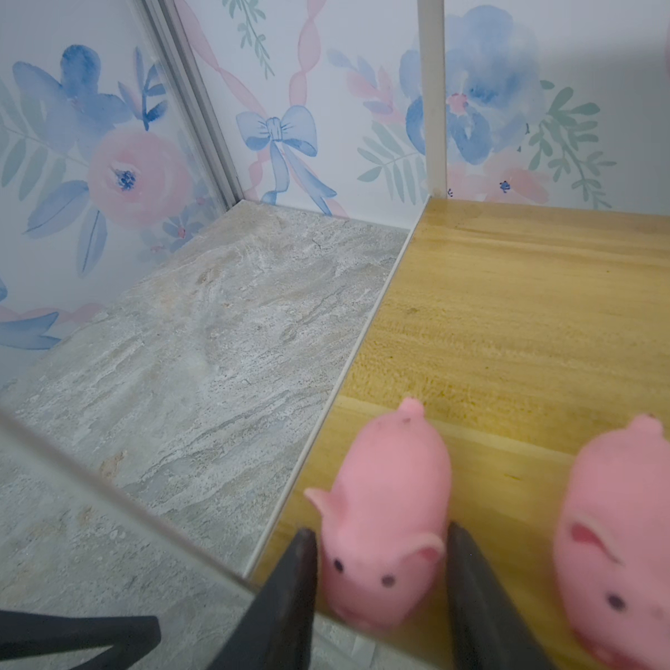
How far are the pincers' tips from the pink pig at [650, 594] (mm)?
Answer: Roughly 57 mm
